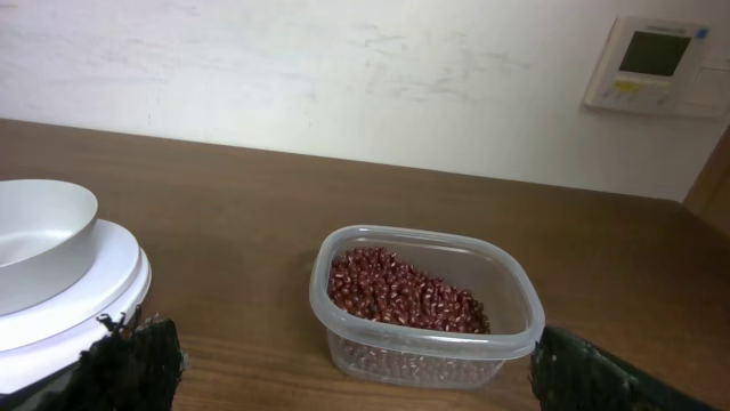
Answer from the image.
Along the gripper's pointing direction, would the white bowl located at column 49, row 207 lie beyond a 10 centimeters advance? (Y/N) Y
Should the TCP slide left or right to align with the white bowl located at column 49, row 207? left
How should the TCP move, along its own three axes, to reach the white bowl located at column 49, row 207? left: 26.1 centimeters; down: 5.7 centimeters; forward: 20.3 centimeters
